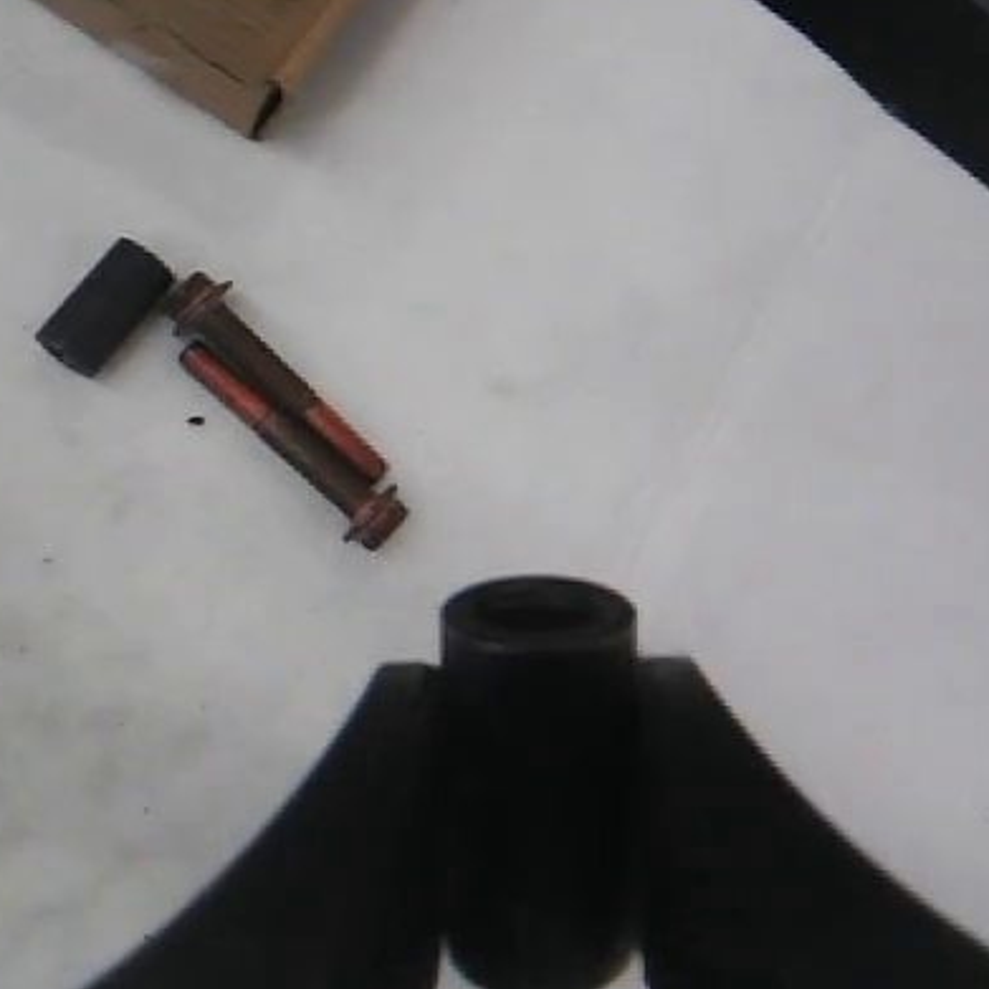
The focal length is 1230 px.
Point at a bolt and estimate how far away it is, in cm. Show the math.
Position in the image: (373, 512)
Endpoints: (201, 345), (390, 535)
Span in the image = sqrt((390 - 201)^2 + (535 - 345)^2) = 268 px
True span: about 7.1 cm
Distance from the camera = focal length * true span / span in the image = 1230 * 7.1 / 268 = 32.6 cm
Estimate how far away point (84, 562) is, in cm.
31.9
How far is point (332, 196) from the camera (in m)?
0.355
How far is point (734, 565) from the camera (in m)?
0.380
